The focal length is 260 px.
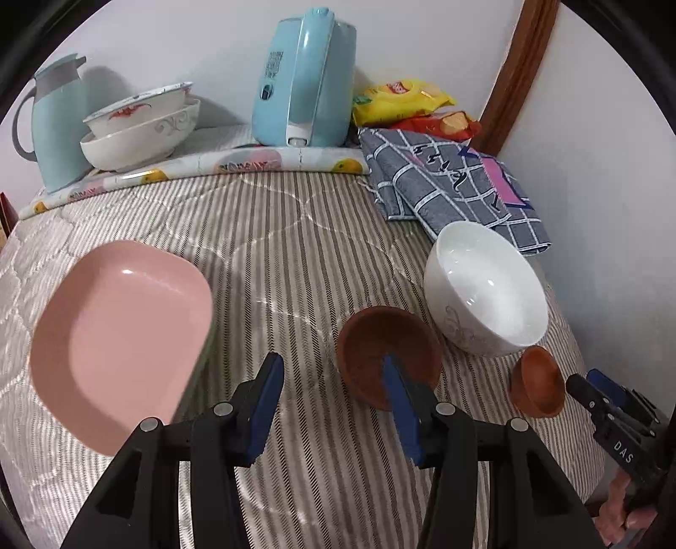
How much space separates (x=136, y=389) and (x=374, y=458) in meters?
0.167

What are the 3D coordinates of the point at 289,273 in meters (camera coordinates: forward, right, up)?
(0.213, -0.037, 0.017)

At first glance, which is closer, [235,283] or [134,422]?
[134,422]

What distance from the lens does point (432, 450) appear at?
0.200 feet

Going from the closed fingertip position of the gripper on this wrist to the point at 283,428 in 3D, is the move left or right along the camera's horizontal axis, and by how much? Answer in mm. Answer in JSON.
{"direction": "left", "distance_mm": 32}

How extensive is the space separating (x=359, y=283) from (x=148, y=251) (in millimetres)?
172

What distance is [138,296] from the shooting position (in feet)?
0.513

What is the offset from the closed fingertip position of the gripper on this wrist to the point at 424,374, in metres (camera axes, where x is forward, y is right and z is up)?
(0.029, 0.060, -0.019)

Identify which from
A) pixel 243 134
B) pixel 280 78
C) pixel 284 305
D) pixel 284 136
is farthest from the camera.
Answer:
pixel 243 134

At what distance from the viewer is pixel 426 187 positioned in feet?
0.757

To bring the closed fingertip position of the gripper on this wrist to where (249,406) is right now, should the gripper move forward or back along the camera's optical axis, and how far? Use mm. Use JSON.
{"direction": "back", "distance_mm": 55}

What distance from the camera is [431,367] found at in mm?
159

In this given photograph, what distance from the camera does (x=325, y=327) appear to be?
0.192 metres

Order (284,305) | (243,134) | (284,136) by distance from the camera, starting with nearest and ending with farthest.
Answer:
(284,305) < (284,136) < (243,134)

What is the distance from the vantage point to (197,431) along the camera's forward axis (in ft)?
0.198

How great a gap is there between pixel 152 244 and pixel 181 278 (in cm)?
9.0

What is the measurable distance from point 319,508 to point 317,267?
0.185 meters

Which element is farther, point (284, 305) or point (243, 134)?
point (243, 134)

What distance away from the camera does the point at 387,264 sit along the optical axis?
0.238 m

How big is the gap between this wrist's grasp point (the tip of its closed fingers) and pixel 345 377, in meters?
0.020

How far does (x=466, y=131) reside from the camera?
0.913 feet

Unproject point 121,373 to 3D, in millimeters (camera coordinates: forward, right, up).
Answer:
(130, -148, -56)

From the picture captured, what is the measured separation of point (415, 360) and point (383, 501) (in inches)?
4.03

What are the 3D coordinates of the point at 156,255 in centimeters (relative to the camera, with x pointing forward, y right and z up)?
(15.5, -12.9, 2.8)

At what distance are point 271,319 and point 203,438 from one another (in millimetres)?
131

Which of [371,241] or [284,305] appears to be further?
[371,241]

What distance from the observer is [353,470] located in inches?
5.42
